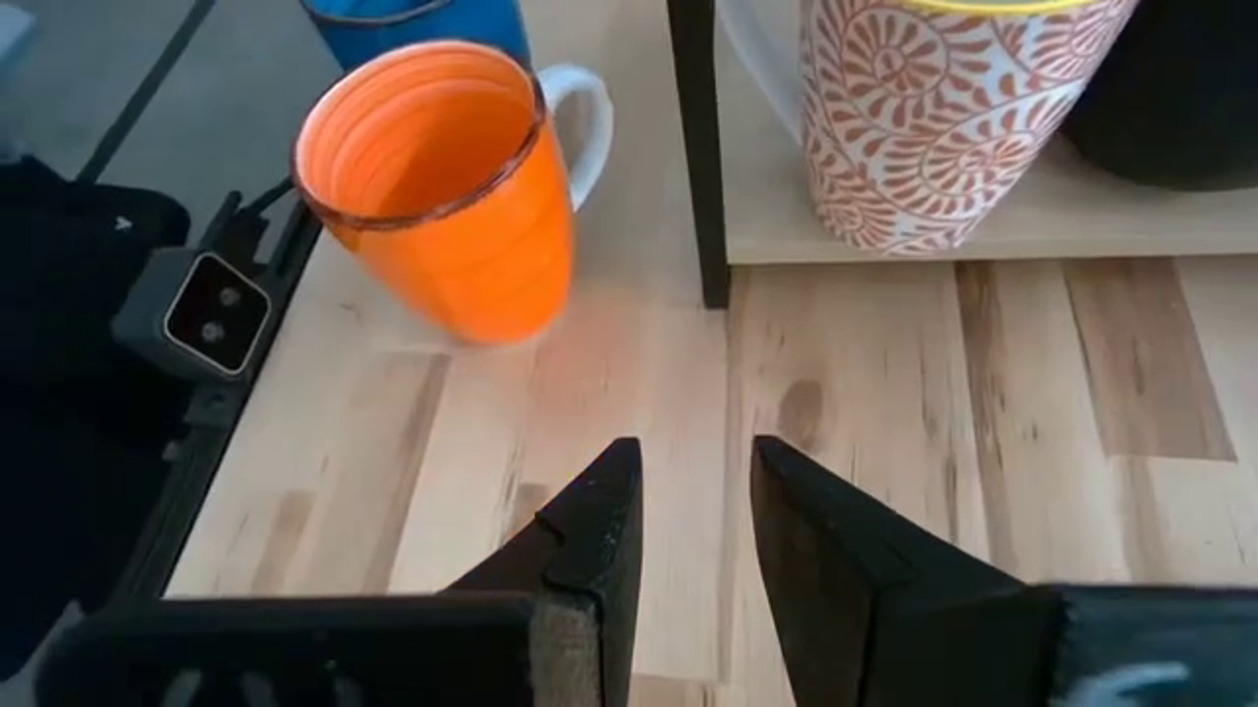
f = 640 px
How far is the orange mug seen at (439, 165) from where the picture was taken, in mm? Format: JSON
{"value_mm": 265}
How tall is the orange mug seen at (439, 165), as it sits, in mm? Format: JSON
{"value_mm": 103}
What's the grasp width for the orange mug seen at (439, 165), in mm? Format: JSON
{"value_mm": 99}
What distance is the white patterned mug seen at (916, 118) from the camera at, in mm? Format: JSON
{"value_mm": 174}
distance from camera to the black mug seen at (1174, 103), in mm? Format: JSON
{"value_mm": 192}
